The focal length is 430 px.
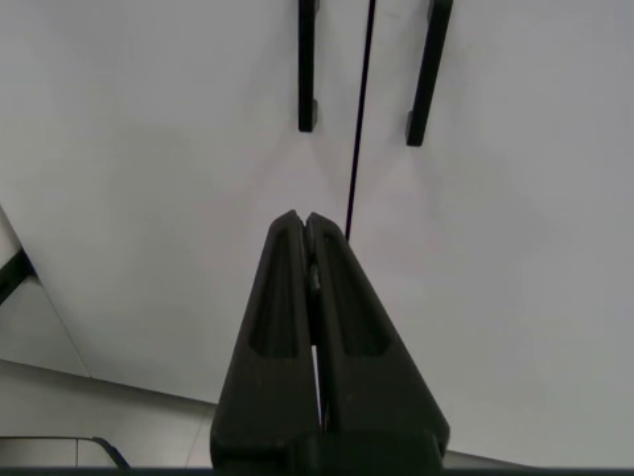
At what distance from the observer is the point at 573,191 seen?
14.20 inches

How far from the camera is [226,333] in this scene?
0.557 meters

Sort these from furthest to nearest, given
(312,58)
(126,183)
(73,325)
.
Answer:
(73,325) → (126,183) → (312,58)

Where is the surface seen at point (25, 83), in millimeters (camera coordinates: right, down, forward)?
(-258, -137, 355)

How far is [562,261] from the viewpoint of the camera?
0.407 meters

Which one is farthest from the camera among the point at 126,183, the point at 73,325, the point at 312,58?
the point at 73,325

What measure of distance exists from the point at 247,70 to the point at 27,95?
0.211m

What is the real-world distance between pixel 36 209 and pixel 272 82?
1.055 feet

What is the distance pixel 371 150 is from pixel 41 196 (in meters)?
0.357

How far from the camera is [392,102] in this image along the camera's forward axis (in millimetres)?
332

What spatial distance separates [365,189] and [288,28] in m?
0.147

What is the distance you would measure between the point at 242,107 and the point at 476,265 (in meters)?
0.260

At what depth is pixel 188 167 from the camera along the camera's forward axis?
0.395 meters

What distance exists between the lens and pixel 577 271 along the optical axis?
0.412 meters

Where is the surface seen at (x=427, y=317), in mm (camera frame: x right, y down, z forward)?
(117, 87, 482)

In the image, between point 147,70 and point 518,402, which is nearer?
point 147,70

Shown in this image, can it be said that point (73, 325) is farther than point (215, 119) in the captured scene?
Yes

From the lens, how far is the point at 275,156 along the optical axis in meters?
0.376

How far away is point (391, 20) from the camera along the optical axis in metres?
0.295

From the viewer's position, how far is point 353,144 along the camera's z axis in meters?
0.360

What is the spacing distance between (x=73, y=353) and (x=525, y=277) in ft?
2.147

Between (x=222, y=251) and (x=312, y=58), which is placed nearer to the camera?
(x=312, y=58)

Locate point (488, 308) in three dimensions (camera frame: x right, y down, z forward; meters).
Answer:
(0.173, 0.072, 0.460)
